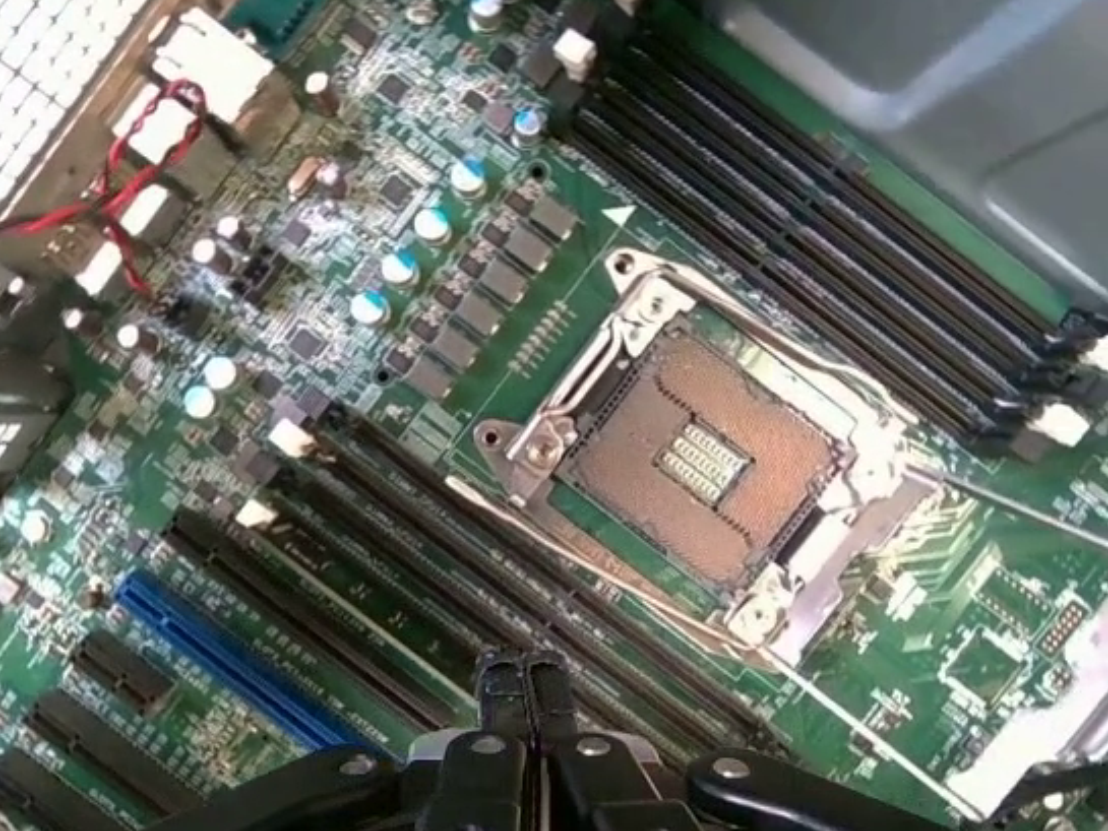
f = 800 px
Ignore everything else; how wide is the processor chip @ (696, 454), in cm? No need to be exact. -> For the processor chip @ (696, 454), the width is 6 cm.
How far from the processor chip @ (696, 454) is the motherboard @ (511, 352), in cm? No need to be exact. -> The distance separating the motherboard @ (511, 352) and the processor chip @ (696, 454) is roughly 5 cm.
